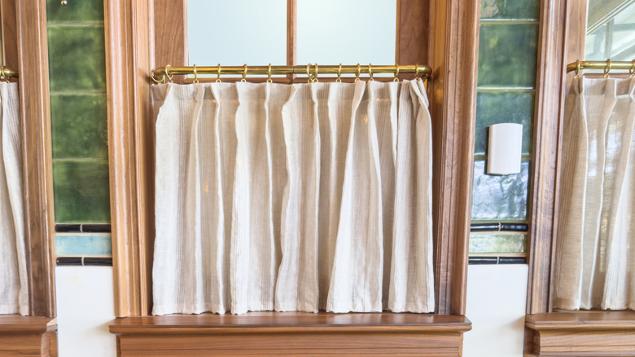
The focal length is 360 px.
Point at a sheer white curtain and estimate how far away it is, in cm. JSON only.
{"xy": [294, 198], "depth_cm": 90.5}
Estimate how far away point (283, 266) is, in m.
0.907
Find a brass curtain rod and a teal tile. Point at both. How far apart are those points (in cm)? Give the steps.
Brass curtain rod: pixel (285, 71), depth: about 89.1 cm
Teal tile: pixel (76, 59), depth: about 86.0 cm
Gap across the image: about 49.0 cm
Depth gap = 89.1 - 86.0 = 3.1 cm
Distance = sqrt(gap across the image^2 + depth gap^2) = sqrt(49.0^2 + 3.1^2) = 49.1 cm
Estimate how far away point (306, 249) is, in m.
0.908
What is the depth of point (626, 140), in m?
0.878
